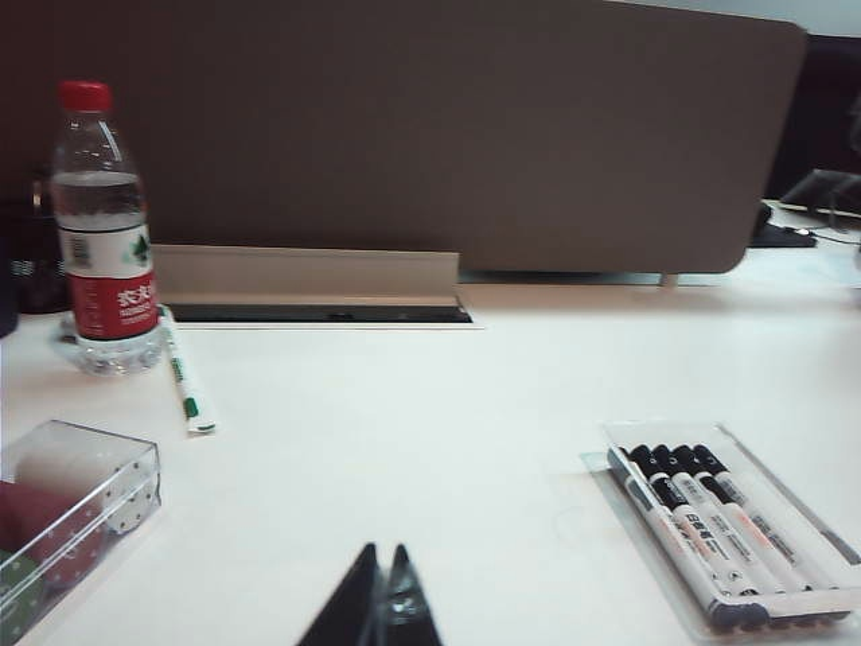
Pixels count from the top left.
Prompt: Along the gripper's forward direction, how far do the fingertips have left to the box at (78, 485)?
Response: ~17.9 centimeters

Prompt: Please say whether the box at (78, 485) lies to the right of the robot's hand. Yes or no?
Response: No

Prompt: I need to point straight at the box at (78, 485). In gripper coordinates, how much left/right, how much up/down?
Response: 18.6 centimeters left, then 15.4 centimeters down

